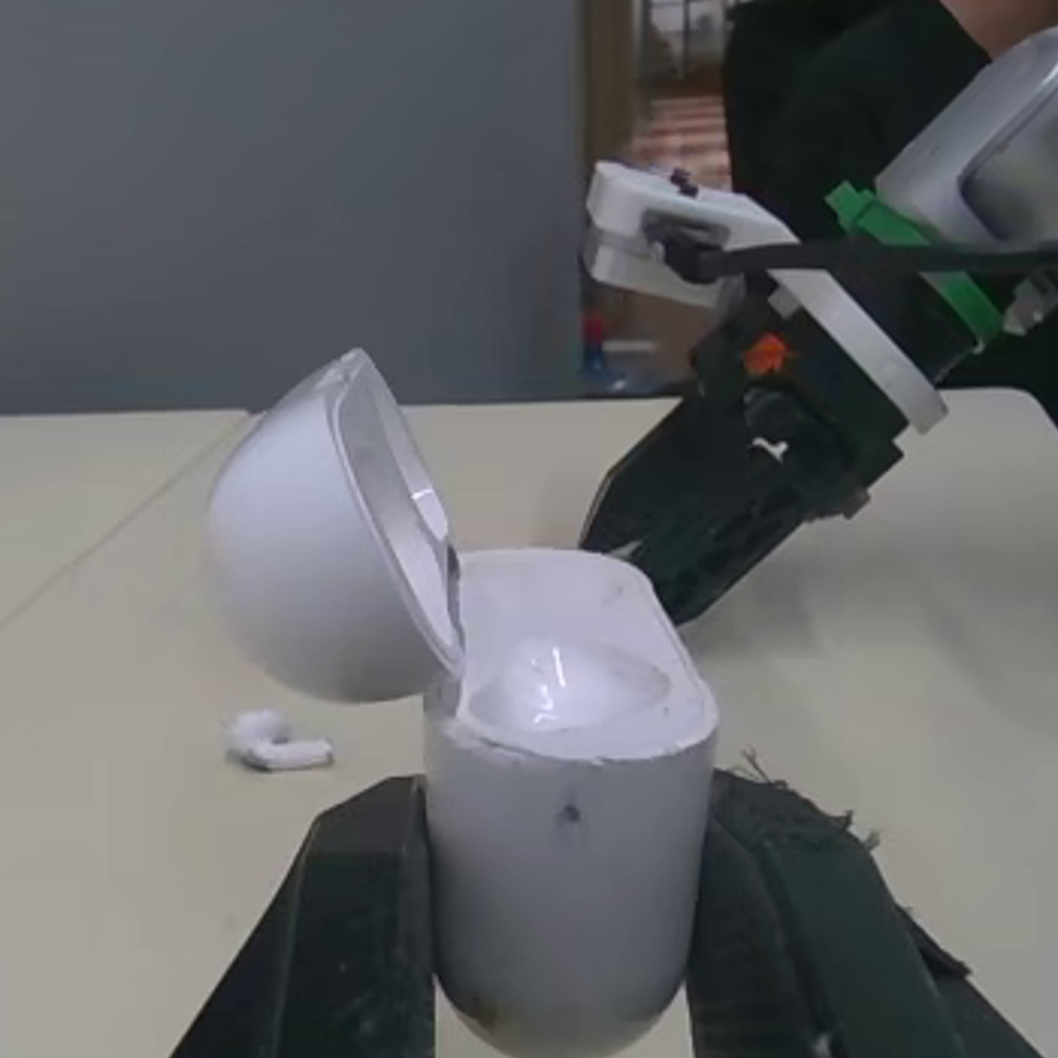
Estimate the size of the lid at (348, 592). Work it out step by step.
Actual span ≈ 2.2 cm
Edges: (269, 411), (394, 696)
Apparent span = √((394 − 269)² + (696 − 411)²) = 311 px
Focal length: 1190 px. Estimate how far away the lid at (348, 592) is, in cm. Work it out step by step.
Depth = focal length × actual span / apparent span = 1190 × 2.2 / 311 = 8.4 cm
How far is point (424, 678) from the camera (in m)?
0.082
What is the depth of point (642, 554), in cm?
33.6
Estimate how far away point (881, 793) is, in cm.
28.7
